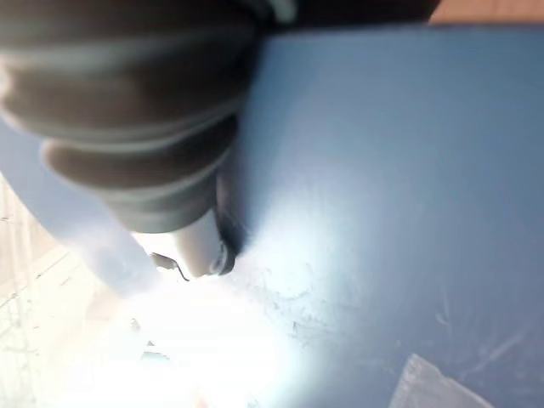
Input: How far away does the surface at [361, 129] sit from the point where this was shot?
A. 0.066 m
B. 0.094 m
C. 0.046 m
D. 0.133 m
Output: A
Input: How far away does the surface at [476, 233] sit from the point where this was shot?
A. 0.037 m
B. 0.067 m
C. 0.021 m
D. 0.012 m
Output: B
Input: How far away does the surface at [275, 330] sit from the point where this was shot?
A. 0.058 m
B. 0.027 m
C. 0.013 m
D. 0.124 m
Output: D
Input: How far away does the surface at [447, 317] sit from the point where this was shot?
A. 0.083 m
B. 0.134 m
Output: A
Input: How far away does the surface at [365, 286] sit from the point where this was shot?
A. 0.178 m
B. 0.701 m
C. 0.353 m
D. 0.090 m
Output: D
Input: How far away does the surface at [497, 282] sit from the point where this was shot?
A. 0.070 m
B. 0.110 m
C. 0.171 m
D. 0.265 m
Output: A
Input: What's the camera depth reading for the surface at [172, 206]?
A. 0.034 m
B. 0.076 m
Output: B
